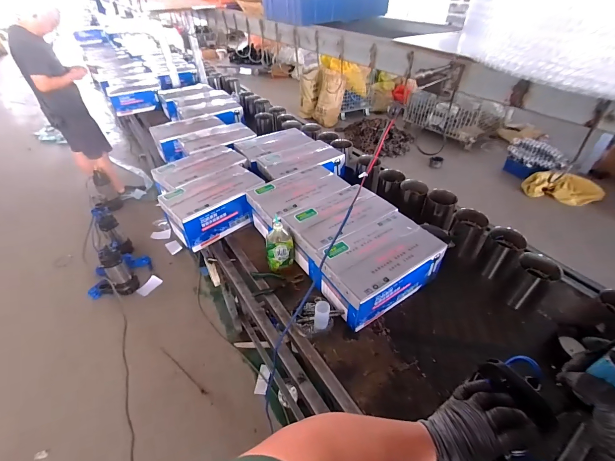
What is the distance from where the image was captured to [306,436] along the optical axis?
1.152 ft

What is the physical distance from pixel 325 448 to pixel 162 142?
1.78m

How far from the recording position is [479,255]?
1.22 meters

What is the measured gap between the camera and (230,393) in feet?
5.28

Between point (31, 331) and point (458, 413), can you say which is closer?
point (458, 413)

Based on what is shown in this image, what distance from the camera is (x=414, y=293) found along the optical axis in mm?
1065

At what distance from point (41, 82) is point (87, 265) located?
134.6cm

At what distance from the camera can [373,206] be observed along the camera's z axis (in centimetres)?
120.0

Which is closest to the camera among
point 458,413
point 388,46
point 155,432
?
point 458,413

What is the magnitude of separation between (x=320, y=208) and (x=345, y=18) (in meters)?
0.63

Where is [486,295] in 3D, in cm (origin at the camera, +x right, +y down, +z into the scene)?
(66.2, 24.1, 109.9)

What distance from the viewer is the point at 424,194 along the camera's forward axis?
1.34 m

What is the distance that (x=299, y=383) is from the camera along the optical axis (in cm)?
84.0

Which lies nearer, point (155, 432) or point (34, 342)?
point (155, 432)

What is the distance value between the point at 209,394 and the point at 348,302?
117.7cm

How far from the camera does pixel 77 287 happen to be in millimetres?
2182

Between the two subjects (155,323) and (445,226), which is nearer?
(445,226)

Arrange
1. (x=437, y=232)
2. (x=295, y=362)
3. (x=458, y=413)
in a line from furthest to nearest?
1. (x=437, y=232)
2. (x=295, y=362)
3. (x=458, y=413)

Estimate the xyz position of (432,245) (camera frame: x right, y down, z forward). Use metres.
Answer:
(0.438, 0.053, 1.038)

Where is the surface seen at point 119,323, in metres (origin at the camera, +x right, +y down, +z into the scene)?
(-1.204, 0.595, 1.900)

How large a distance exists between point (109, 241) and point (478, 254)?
8.021 feet

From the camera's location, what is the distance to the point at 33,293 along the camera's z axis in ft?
7.01

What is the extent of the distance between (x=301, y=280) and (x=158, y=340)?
1236 millimetres
